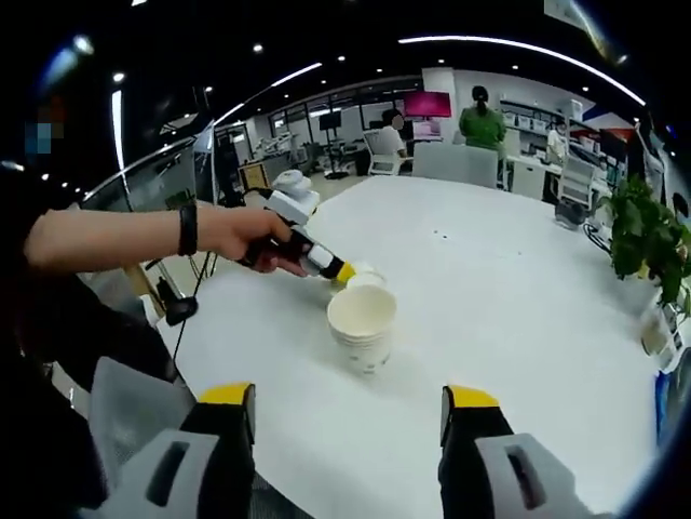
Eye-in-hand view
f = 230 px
What distance is there between the spot at 239,283 and the spot at 367,348 (millimetres)? Return JSON.
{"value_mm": 400}
What's the depth to the spot at 350,269 (millimetres)? Return JSON.
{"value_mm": 319}
Tell me the distance from the camera to the spot at 208,157. Give it in millimetres. Return JSON.
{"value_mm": 445}
